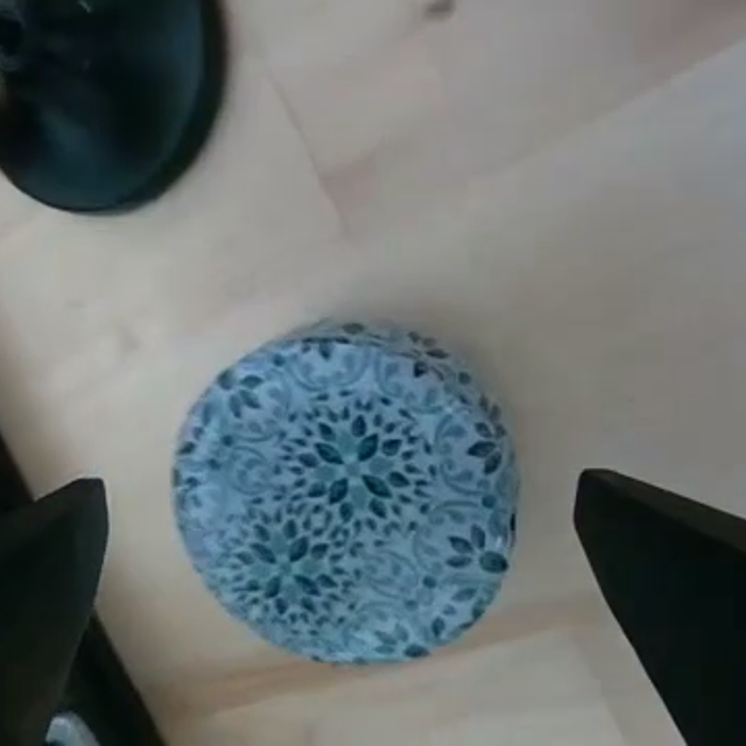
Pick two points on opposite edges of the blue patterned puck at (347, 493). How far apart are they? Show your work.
Real size ≈ 6.6 cm
Endpoints: (173, 493), (517, 493)
Size in pixels = 517 - 173 = 344 px
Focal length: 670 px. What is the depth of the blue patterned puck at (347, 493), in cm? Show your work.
Depth = focal length × real size / size in pixels = 670 × 6.6 / 344 = 12.9 cm
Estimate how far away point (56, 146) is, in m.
0.16
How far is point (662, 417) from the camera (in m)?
0.13
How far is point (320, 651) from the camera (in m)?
0.14
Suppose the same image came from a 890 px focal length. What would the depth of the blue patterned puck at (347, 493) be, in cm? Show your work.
Depth = focal length × real size / size in pixels = 890 × 6.6 / 344 = 17.1 cm
